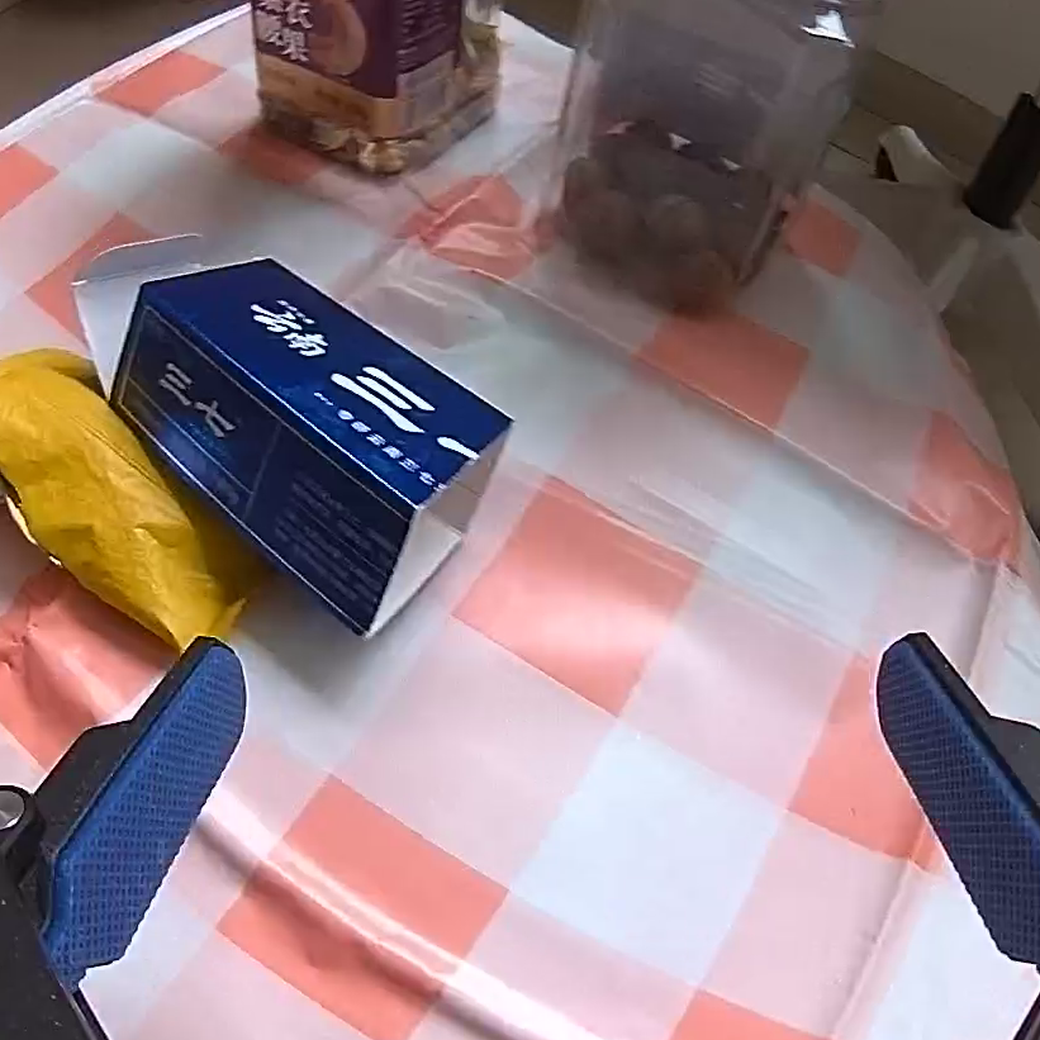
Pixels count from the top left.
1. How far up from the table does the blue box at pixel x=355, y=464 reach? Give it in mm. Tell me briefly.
Its top is 55 mm up.
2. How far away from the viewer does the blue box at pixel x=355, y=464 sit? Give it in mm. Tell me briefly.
Maybe 179 mm.
